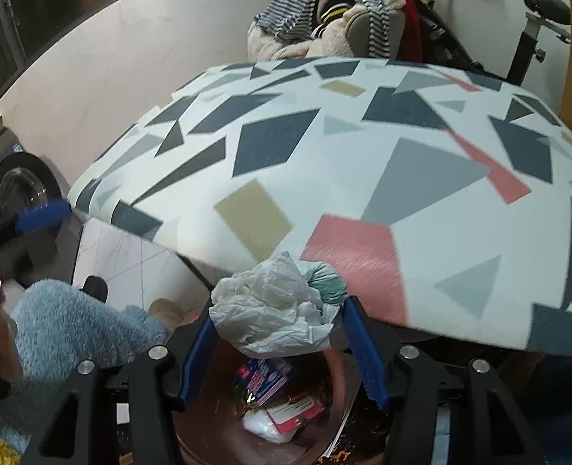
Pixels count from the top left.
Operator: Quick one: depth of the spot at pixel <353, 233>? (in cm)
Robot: The camera is 18.9 cm from the spot at pixel <353, 233>.
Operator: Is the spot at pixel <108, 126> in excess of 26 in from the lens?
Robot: yes
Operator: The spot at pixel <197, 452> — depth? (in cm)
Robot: That's 29.1 cm.
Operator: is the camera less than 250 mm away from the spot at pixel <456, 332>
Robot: yes
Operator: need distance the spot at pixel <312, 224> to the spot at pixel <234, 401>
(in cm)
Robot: Close to 44.4 cm.
